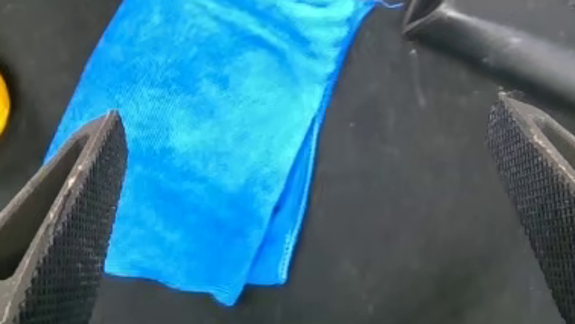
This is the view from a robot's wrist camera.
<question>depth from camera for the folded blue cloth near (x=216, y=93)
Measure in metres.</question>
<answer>0.231</answer>
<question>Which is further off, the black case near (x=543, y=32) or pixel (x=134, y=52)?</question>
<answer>black case near (x=543, y=32)</answer>
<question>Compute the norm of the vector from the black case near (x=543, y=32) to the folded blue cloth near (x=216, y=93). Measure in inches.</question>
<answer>7.5</answer>
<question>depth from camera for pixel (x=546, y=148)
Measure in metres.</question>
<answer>0.103</answer>
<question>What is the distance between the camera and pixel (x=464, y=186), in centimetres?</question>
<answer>29.6</answer>
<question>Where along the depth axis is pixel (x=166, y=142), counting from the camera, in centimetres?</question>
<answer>22.4</answer>
